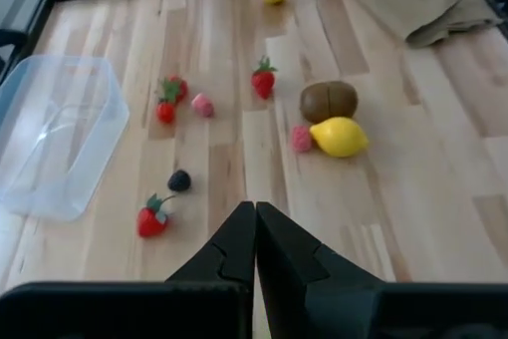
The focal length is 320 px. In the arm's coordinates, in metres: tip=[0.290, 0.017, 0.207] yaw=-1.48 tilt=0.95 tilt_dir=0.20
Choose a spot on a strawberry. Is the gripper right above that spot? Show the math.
Strawberry: at (262, 80)
Where the gripper would land: (279, 317)
Offset right in the image ≈ 0.000 m
Offset up in the image ≈ 0.268 m
Image right, in the arm's axes = (cos(yaw), sin(yaw)) = (cos(-1.48), sin(-1.48)) = (0.091, -0.996)
Image up, in the arm's axes = (-sin(yaw), cos(yaw)) = (0.996, 0.091)
Move = offset right · image right + offset up · image up = 0.000 · (0.091, -0.996) + 0.268 · (0.996, 0.091) = (0.267, 0.024) m
Goal = tip + move = (0.290, 0.017) + (0.267, 0.024) = (0.557, 0.041) m
Distance to move = √(0.267² + 0.024²) = 0.268 m
Lined up (within 0.02 m)? 0.268 ≥ 0.02, so no
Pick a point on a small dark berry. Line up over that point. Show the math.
Small dark berry: at (180, 178)
Where the gripper would land: (279, 317)
Offset right in the image ≈ -0.097 m
Offset up in the image ≈ 0.137 m
Image right, in the arm's axes = (cos(yaw), sin(yaw)) = (cos(-1.48), sin(-1.48)) = (0.091, -0.996)
Image up, in the arm's axes = (-sin(yaw), cos(yaw)) = (0.996, 0.091)
Move = offset right · image right + offset up · image up = -0.097 · (0.091, -0.996) + 0.137 · (0.996, 0.091) = (0.128, 0.109) m
Goal = tip + move = (0.290, 0.017) + (0.128, 0.109) = (0.418, 0.126) m
Distance to move = √(0.128² + 0.109²) = 0.168 m
Lined up before moving (within 0.02 m)? 0.168 ≥ 0.02, so no
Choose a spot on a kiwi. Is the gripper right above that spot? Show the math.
Kiwi: at (329, 98)
Where the gripper would land: (279, 317)
Offset right in the image ≈ 0.073 m
Offset up in the image ≈ 0.213 m
Image right, in the arm's axes = (cos(yaw), sin(yaw)) = (cos(-1.48), sin(-1.48)) = (0.091, -0.996)
Image up, in the arm's axes = (-sin(yaw), cos(yaw)) = (0.996, 0.091)
Move = offset right · image right + offset up · image up = 0.073 · (0.091, -0.996) + 0.213 · (0.996, 0.091) = (0.219, -0.053) m
Goal = tip + move = (0.290, 0.017) + (0.219, -0.053) = (0.509, -0.036) m
Distance to move = √(0.219² + (-0.053)²) = 0.225 m
Lined up (within 0.02 m)? 0.225 ≥ 0.02, so no
